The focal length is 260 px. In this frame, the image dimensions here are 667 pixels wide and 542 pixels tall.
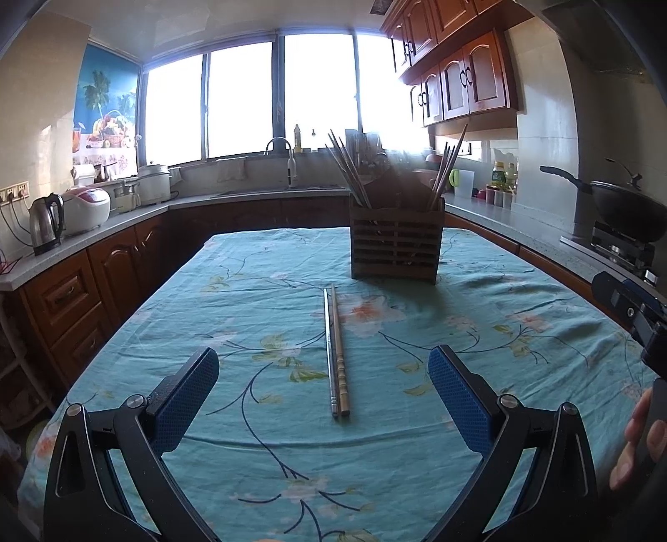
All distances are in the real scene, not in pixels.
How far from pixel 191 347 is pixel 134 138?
2416mm

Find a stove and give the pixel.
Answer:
[614,249]

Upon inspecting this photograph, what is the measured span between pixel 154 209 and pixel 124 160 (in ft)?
3.141

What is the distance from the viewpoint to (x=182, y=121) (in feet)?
5.614

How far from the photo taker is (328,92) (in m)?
1.723

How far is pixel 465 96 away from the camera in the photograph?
0.919 meters

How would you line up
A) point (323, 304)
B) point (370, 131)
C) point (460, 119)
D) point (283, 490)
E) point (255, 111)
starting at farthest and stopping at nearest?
point (255, 111)
point (370, 131)
point (460, 119)
point (323, 304)
point (283, 490)

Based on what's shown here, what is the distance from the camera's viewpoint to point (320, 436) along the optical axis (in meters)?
0.157

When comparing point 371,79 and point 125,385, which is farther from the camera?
point 371,79

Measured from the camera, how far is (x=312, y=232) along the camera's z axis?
2.221 feet

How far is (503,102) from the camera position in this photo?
0.675m

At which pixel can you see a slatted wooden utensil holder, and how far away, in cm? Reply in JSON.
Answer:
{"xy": [395, 242], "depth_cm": 37.4}

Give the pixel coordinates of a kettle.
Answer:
(46, 223)

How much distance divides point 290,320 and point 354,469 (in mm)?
194

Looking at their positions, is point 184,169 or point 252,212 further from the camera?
point 184,169

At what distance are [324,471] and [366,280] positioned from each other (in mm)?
302

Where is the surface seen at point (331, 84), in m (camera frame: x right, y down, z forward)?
(0.087, -1.547, 1.696)

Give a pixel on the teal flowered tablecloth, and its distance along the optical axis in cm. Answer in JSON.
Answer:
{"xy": [250, 300], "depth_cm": 34.6}

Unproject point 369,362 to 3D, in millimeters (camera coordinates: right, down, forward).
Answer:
(46, 84, 230)

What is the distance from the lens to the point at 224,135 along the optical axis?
181.7 cm

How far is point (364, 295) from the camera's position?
0.355 metres
